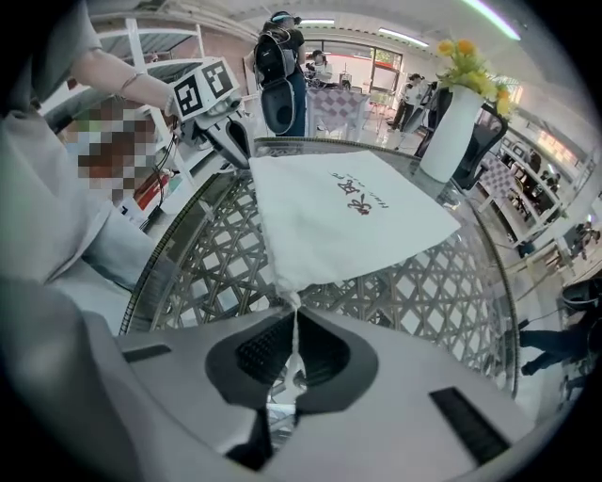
Need the camera-distance difference: the point at (391, 134) minus the point at (212, 126).
A: 163.8 cm
B: 241.0 cm
B: 241.0 cm
Which is closest to the camera between the point at (213, 136) and the point at (189, 154)?
A: the point at (189, 154)
B: the point at (213, 136)
B: the point at (213, 136)
What's the camera depth reading for the point at (200, 200)?
A: 105.8 cm
B: 22.3 cm
C: 48.6 cm
B: 22.3 cm
What distance is the point at (240, 206) from the camera at?
A: 22.4 cm
B: 14.5 cm
A: 22.4 cm
